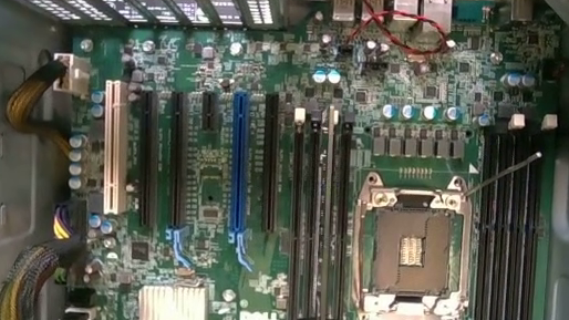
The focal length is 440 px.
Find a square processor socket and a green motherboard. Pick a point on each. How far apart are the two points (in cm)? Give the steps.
Square processor socket: at (412, 256), depth ≈ 29.1 cm
Green motherboard: at (301, 115), depth ≈ 27.1 cm
Offset across the image ≈ 11.8 cm
Depth offset = 29.1 − 27.1 = 2.0 cm
Distance = √(offset across the image² + depth offset²) = √(11.8² + 2.0²) = 12.0 cm
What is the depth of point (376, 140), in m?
0.285
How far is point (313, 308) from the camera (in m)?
0.293
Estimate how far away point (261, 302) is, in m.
0.297
